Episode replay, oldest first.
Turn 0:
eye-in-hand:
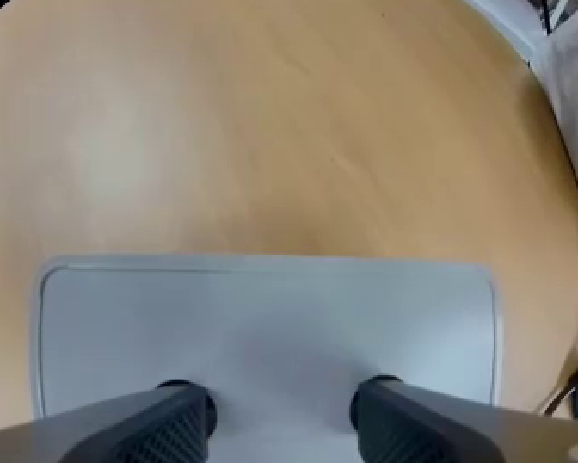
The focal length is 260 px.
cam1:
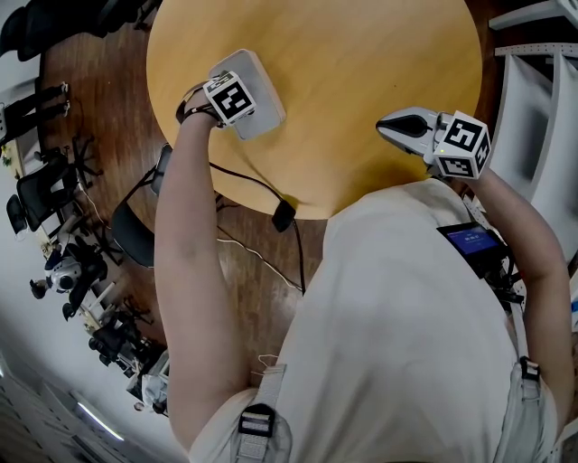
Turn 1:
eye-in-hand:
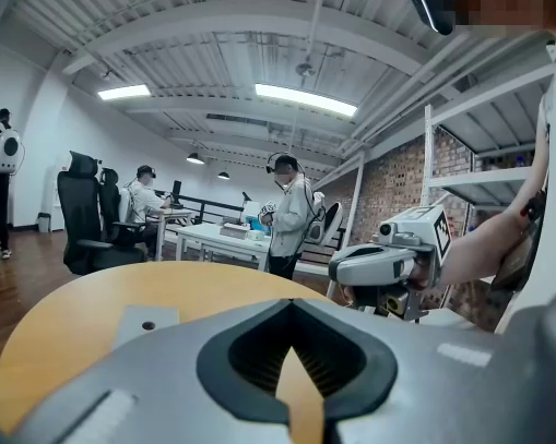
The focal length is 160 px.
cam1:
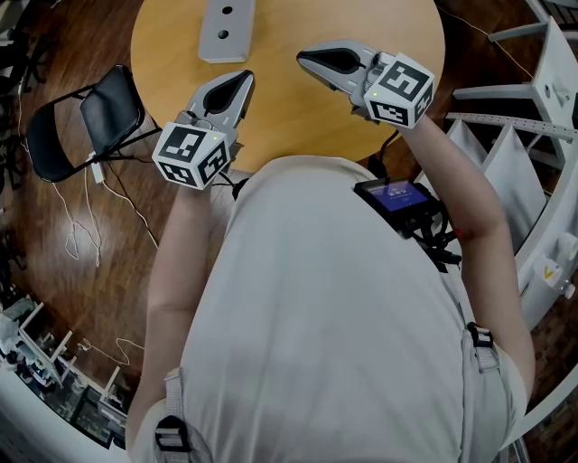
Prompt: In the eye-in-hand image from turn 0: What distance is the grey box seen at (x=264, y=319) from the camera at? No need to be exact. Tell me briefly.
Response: 96 millimeters, roughly.

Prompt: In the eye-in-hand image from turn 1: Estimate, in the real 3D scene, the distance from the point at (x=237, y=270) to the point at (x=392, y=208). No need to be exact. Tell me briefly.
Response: About 2313 millimeters apart.

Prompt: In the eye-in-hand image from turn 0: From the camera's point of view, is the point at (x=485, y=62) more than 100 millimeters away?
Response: Yes.

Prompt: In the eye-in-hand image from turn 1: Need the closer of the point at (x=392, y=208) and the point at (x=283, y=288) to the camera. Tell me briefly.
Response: The closer one is the point at (x=283, y=288).

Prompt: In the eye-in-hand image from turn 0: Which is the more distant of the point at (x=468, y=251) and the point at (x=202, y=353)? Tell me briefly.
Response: the point at (x=468, y=251)

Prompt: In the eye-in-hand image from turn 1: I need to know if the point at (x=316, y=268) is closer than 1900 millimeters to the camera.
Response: No.

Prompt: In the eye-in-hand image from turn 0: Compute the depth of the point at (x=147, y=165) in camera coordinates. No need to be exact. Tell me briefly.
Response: 167 millimeters from the camera.

